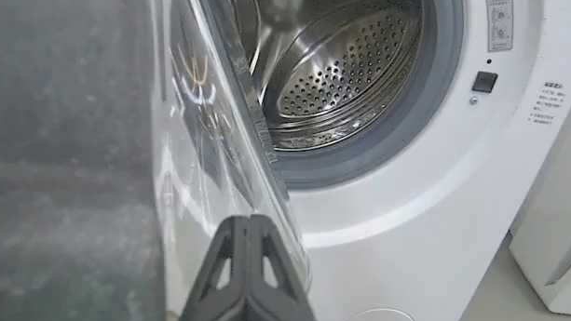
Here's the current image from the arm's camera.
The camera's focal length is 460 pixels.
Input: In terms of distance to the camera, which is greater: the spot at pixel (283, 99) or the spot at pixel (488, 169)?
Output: the spot at pixel (283, 99)
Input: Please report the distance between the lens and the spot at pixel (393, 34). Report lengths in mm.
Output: 819 mm
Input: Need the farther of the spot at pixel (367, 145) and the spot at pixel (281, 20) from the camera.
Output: the spot at pixel (281, 20)
